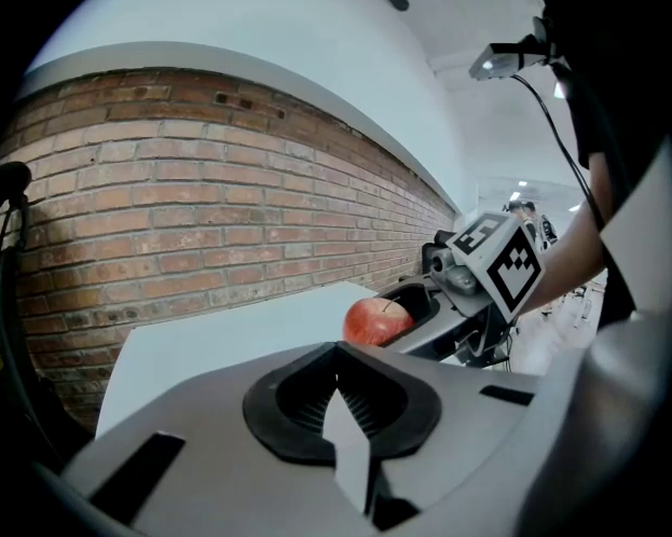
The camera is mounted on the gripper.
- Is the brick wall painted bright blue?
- No, the bricks are a reddish-brown colour with pale mortar.
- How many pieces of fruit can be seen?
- Just one
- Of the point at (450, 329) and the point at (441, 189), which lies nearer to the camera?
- The point at (450, 329) is nearer the lens.
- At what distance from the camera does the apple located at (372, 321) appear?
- 13.6 cm, roughly.
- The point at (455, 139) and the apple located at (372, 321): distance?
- Estimated: 250.2 cm.
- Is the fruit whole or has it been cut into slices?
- It looks whole, with no slices cut from it.
